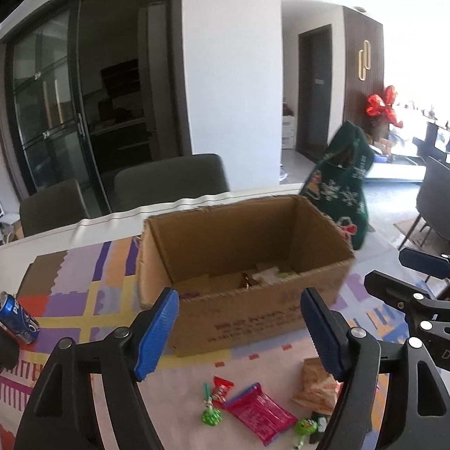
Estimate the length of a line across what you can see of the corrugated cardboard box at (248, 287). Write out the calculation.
Actual size ~ 19.7 cm
Endpoints: (233, 203), (258, 340)
Size in pixels = sqrt((258 - 233)**2 + (340 - 203)**2) = 139 px
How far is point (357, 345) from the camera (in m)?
0.07
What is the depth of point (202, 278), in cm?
37.0
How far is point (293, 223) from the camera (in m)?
0.35
